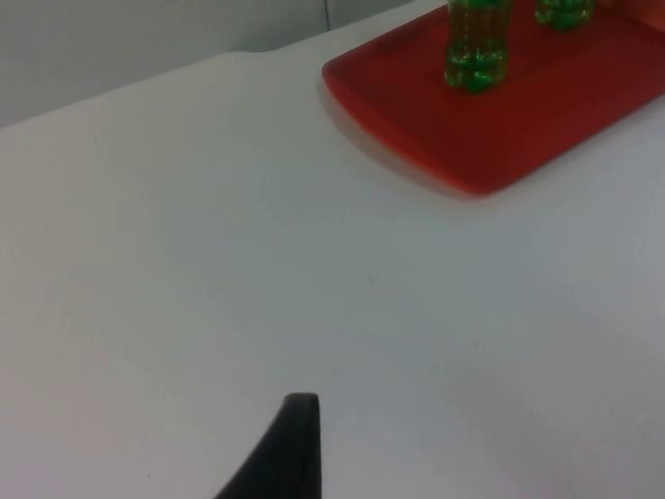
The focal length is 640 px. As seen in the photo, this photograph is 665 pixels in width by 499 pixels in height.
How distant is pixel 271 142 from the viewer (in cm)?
63.4

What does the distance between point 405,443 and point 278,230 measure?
221mm

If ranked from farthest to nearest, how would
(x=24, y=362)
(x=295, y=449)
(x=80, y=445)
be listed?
(x=24, y=362), (x=80, y=445), (x=295, y=449)

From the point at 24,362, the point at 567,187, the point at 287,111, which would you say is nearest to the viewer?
the point at 24,362

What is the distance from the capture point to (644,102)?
0.614m

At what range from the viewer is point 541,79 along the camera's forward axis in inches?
25.74

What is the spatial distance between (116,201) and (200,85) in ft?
0.610

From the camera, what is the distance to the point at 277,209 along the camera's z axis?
57.1 centimetres

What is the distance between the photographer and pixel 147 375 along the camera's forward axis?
1.539 feet

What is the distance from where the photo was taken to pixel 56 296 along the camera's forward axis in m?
0.528

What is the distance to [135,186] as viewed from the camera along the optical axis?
610mm

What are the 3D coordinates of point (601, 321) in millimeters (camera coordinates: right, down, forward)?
(191, 44, 464)

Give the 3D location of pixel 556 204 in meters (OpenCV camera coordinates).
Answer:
(0.187, -0.048, 0.544)

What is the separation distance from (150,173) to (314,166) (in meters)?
0.160

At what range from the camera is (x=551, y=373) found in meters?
0.440

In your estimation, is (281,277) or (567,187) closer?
(281,277)

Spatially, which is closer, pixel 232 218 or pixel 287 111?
pixel 232 218

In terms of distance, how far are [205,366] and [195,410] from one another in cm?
3.5

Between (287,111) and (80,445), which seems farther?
(287,111)

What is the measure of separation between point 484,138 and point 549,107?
7.8 cm

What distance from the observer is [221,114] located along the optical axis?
0.672m

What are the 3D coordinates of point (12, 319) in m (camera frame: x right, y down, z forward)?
(-0.259, 0.047, 0.516)

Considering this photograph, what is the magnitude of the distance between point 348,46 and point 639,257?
0.405 metres
